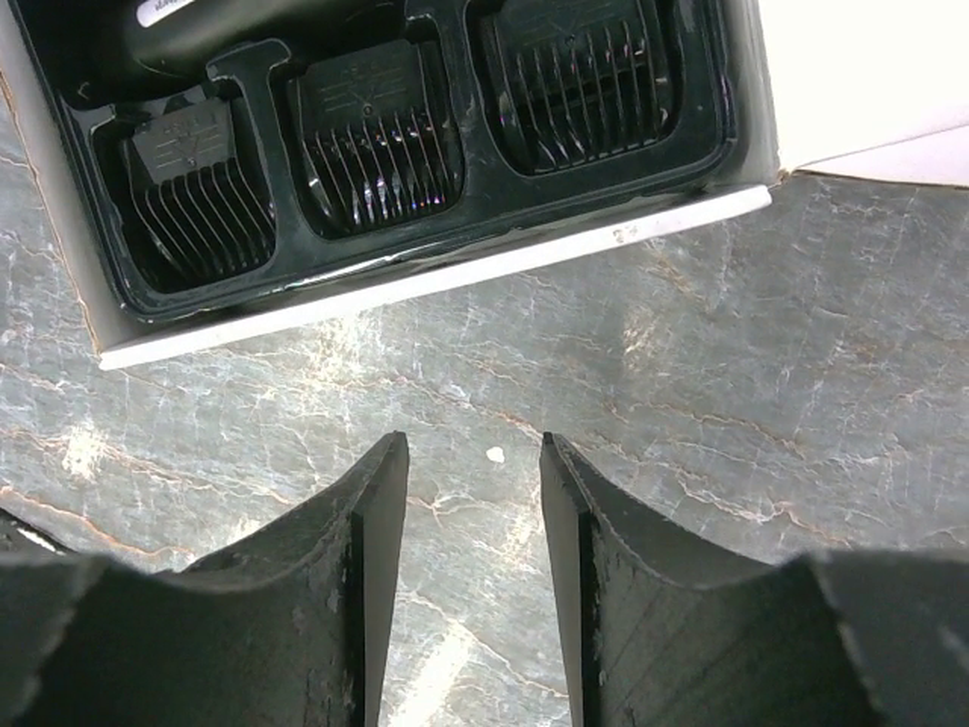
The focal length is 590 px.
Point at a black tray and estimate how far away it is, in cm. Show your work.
Location: (445, 127)
Endpoints: (70, 160), (721, 160)
Size in the image = 721 − 70 = 651 px
Real size ≈ 19.3 cm
Depth = focal length × real size / size in the image = 590 × 19.3 / 651 = 17.5 cm
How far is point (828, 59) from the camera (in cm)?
14.3
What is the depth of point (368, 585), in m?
0.10
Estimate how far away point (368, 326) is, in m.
0.23
